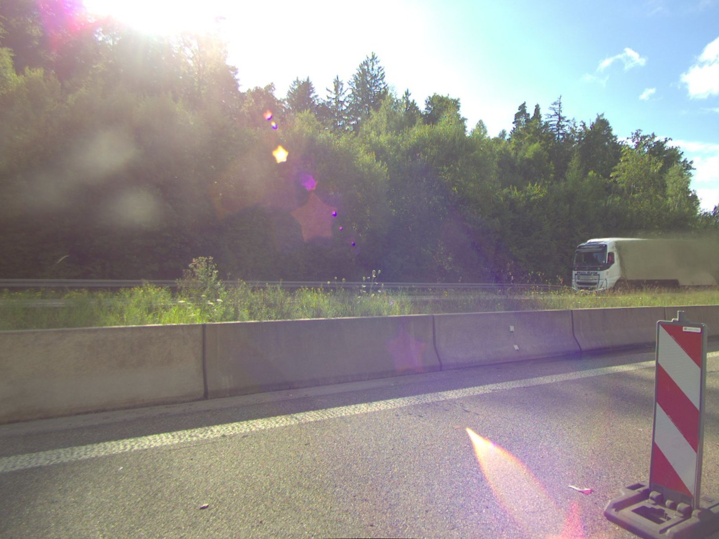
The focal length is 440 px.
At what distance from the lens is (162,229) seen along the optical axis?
2375 cm

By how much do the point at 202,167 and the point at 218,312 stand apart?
22.9 metres

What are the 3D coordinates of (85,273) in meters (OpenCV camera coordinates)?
(-14.23, 0.19, 23.51)

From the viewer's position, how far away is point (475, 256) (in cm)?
3707

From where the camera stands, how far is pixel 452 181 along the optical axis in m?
34.5

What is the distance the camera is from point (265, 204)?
2650 cm

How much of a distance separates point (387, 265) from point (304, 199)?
25.2 feet

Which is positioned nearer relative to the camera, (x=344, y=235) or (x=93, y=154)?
(x=93, y=154)

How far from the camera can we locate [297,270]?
2837cm

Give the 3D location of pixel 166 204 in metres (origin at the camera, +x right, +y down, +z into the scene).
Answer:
(-10.00, -3.24, 23.39)

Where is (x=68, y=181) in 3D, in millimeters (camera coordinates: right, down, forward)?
(-14038, -4096, 21872)

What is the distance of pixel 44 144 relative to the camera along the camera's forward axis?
70.4ft

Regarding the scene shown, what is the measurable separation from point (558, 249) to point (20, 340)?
44730 mm

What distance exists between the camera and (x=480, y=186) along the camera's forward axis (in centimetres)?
3456

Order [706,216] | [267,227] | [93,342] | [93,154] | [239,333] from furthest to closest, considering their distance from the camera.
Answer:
[706,216]
[267,227]
[93,154]
[239,333]
[93,342]

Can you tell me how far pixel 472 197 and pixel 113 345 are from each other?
3087 cm

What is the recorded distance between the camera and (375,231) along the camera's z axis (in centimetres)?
3100

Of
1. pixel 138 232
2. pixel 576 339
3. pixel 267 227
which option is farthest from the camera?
pixel 267 227

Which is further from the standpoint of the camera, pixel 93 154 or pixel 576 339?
pixel 93 154

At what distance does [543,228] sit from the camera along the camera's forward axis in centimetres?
4088

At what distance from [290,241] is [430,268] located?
12094 millimetres

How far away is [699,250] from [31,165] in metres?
43.6

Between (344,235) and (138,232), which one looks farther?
(344,235)
